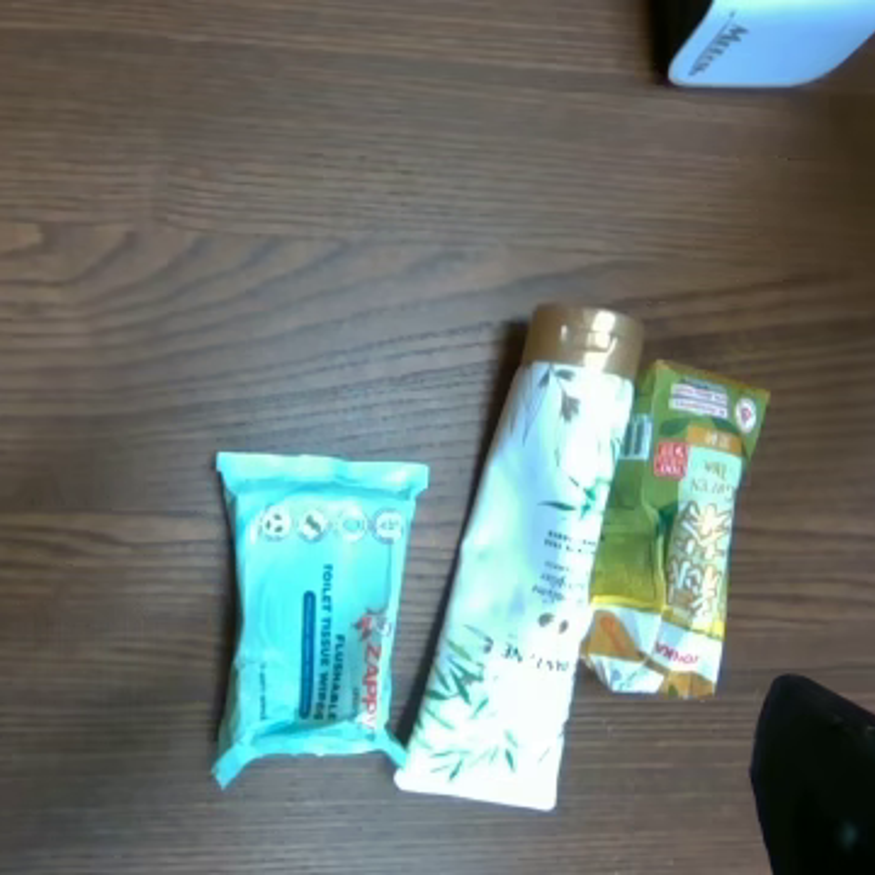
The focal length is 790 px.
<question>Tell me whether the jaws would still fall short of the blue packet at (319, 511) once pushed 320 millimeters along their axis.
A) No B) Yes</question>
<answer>A)</answer>
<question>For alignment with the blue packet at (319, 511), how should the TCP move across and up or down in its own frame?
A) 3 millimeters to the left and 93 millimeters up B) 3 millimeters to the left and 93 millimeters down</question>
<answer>B)</answer>
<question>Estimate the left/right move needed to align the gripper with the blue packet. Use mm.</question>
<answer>3 millimeters to the left</answer>
